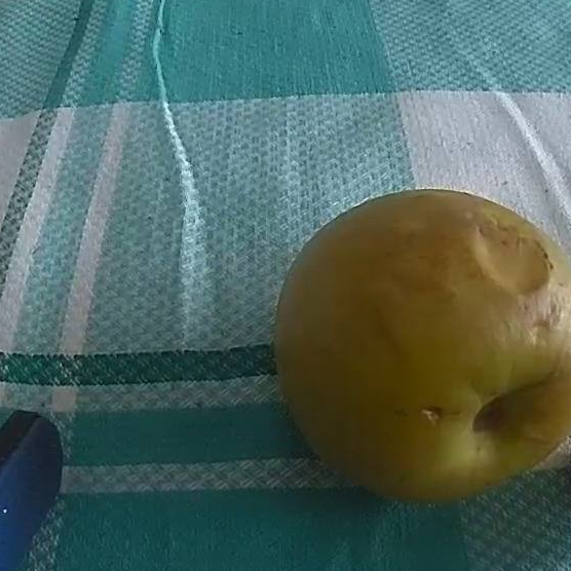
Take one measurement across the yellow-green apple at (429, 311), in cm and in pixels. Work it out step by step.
Real span: about 4.7 cm
Edge pixels: (409, 189), (461, 500)
Span in pixels = sqrt((461 - 409)^2 + (500 - 189)^2) = 315 px
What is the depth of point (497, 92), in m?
0.169
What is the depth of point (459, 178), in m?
0.150
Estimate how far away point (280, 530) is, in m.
0.100
